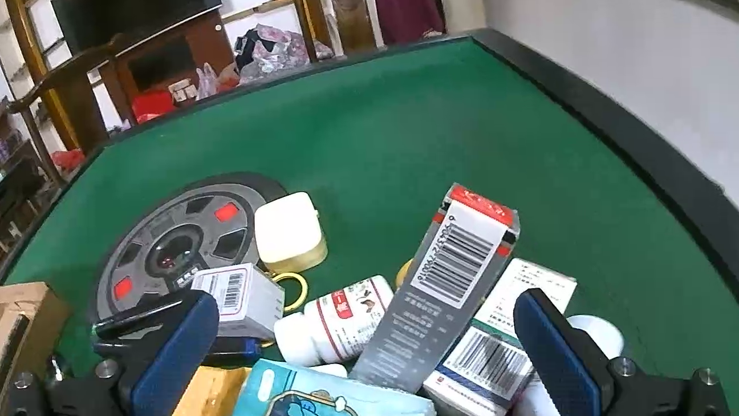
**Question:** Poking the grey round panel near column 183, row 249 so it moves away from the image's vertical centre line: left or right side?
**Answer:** Right.

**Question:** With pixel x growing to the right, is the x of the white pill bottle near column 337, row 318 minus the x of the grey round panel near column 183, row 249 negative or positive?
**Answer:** Positive.

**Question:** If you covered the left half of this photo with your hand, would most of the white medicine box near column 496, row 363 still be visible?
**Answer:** Yes.

